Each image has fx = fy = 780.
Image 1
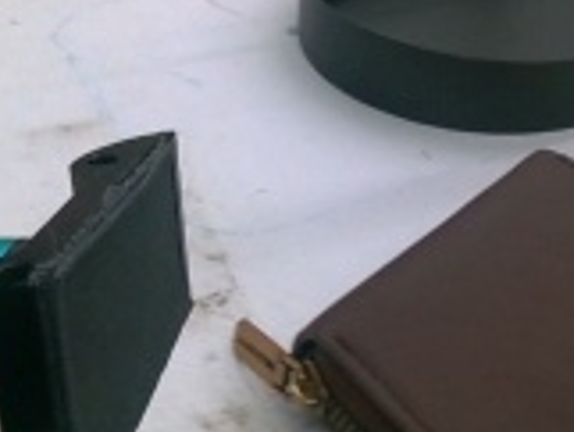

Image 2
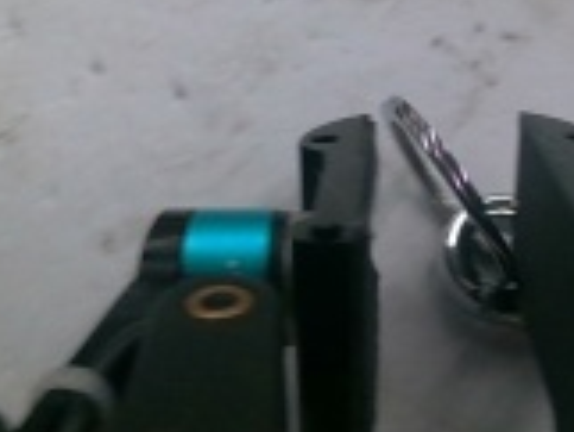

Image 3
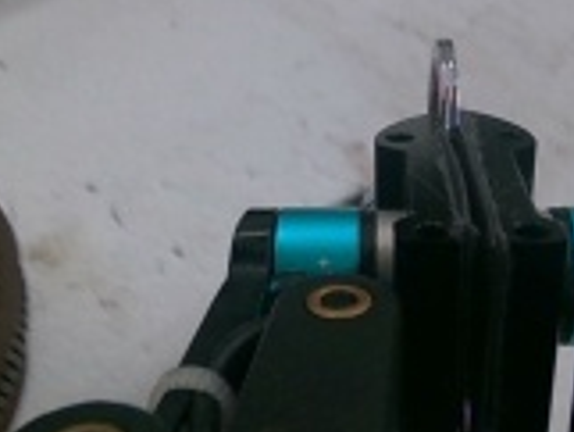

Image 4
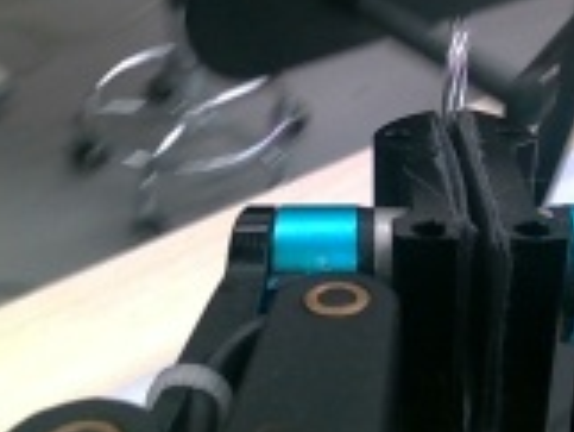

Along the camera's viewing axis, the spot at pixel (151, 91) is 146 cm out.
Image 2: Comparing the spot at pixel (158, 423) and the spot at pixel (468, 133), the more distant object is the spot at pixel (468, 133).
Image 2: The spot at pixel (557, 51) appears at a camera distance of 14 cm.
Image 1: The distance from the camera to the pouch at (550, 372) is 16 cm.
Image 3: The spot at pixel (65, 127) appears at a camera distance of 19 cm.
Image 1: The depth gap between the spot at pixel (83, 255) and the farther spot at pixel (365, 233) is 16 cm.
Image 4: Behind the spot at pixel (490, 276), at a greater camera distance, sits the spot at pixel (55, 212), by 116 cm.
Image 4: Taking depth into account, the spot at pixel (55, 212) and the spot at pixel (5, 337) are 96 cm apart.
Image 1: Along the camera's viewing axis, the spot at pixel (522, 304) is 17 cm out.
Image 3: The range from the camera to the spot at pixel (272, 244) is 9 cm.
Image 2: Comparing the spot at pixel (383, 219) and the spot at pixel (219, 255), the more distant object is the spot at pixel (383, 219).
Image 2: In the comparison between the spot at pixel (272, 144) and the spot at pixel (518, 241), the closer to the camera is the spot at pixel (518, 241).
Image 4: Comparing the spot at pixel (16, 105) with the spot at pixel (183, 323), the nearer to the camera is the spot at pixel (183, 323).
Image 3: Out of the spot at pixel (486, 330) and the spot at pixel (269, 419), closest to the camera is the spot at pixel (269, 419).
